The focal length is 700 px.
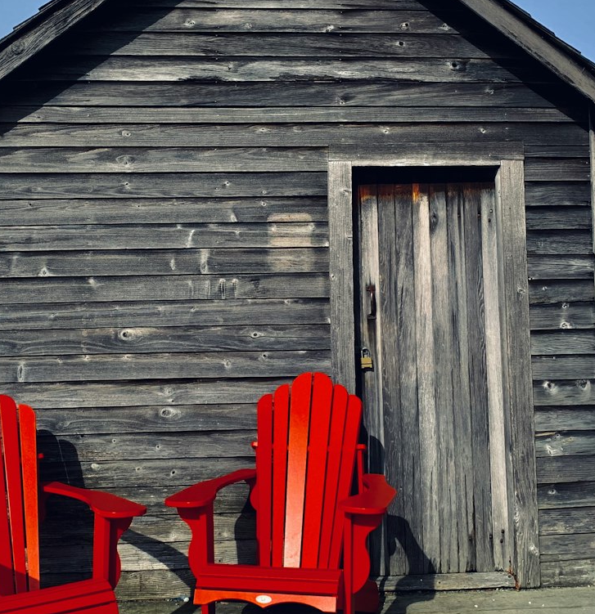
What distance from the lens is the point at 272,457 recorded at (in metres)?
3.21

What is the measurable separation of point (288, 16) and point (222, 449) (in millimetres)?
2204

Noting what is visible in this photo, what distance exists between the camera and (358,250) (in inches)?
141

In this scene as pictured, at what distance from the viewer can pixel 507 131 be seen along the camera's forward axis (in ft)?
11.6

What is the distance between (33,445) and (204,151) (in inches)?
62.4

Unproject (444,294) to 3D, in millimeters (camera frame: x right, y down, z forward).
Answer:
(759, -66, 3606)

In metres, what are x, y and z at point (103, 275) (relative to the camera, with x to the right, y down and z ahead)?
(-0.95, -0.15, 3.39)

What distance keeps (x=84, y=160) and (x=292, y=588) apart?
7.14 feet

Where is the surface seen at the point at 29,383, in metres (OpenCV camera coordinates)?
(-1.30, 0.37, 3.37)

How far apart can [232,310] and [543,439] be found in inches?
66.0

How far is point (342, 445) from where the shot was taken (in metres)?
3.18

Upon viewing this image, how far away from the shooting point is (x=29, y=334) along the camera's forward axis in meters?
3.36

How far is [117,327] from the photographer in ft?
11.2

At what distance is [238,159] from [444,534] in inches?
85.0

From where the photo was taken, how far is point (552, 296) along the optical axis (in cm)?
356

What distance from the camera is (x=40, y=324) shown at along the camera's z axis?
3.37 m

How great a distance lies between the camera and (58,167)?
133 inches

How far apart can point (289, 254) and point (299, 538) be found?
1.32 metres
